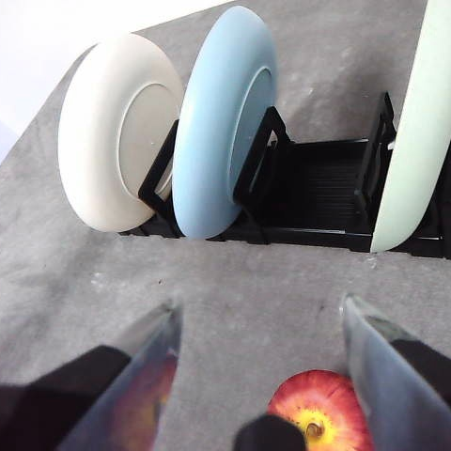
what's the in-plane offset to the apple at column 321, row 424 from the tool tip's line Getting the TCP in line with the apple at column 321, row 424 takes 3.4 cm to the right and 12.6 cm down.
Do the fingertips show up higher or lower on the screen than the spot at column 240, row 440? In the image, the fingertips appear higher than the spot at column 240, row 440.
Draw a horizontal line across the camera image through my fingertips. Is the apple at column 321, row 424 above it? No.
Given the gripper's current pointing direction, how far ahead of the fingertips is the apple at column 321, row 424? To be level with the apple at column 321, row 424, the gripper must still advance 7.3 cm.
